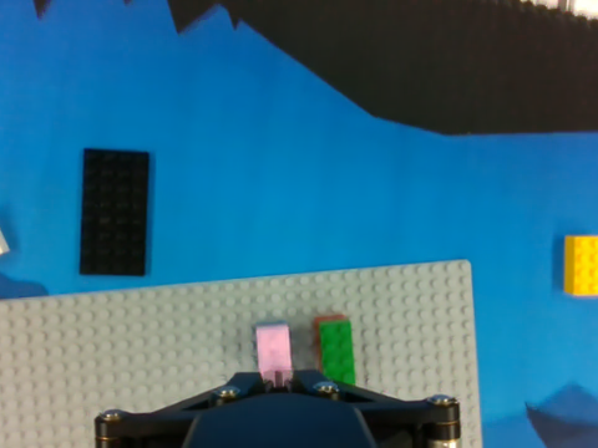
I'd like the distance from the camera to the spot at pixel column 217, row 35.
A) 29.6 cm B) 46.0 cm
A) 29.6 cm

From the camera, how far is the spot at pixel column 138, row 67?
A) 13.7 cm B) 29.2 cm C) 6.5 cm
B) 29.2 cm

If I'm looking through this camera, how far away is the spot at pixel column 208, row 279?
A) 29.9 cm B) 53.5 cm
A) 29.9 cm

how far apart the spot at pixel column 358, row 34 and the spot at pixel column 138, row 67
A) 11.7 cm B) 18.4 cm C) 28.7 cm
A) 11.7 cm

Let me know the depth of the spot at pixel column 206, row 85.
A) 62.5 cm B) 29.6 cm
B) 29.6 cm

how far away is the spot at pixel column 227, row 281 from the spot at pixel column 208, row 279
1.0 cm.

